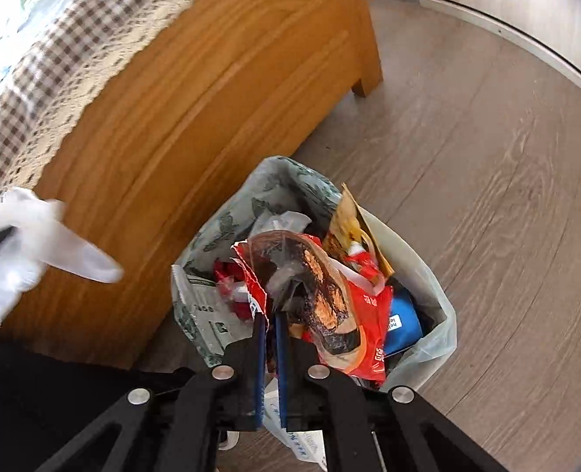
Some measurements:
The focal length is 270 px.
**Question:** quick q: the blue pack at <402, 324> under 0.1 metres from the cam?
**Answer:** No

**Question:** Depth to the bin at <229, 223>, please. In meters, please. Digits only.
**Answer:** 0.298

**Question:** Depth-wise, which is further back, the surface at <215, 21> or the red snack wrapper at <334, 294>?
**Answer:** surface at <215, 21>

**Question:** how far apart the red snack wrapper at <334, 294> and the surface at <227, 396>
In meters, please. Digits only.
**Answer:** 0.076

**Question:** How far into the scene is the surface at <309, 400>, counting from the camera in meters? Digits only.
**Answer:** 0.067

**Question:** So how far away from us is the surface at <479, 222> in this picture in meters? Digits only.
**Answer:** 0.356

**Question:** Which one is more in the foreground, the surface at <82, 130> or the surface at <157, 144>?
**Answer:** surface at <82, 130>

